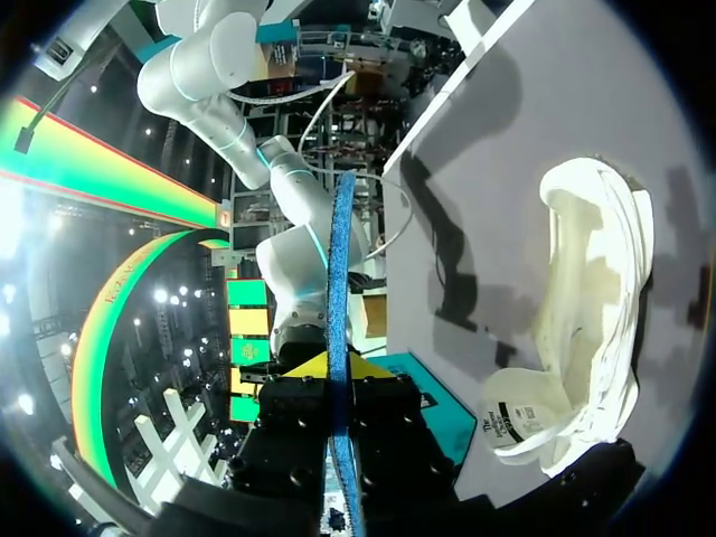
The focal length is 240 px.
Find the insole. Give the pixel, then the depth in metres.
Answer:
[338,257], 0.093 metres

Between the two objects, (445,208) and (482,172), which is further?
(445,208)

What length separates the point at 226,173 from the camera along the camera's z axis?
5766 millimetres

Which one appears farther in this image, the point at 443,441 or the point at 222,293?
the point at 222,293

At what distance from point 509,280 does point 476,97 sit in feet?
0.991

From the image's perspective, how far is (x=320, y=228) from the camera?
357mm

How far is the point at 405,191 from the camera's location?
668 mm

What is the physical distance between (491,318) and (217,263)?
24.903 feet

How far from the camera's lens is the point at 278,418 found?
0.219ft

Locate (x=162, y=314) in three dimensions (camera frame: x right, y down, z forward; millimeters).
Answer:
(-4153, 1046, 3971)

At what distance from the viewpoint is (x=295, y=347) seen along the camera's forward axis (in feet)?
0.689

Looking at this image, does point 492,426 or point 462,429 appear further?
point 462,429

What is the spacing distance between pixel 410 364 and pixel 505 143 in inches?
21.69

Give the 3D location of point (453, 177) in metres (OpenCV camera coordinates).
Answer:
(0.199, -0.174, 0.402)

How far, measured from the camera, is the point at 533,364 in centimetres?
21.5

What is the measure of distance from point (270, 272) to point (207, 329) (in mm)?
6824

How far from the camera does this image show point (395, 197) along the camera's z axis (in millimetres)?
774

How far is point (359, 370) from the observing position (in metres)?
0.093
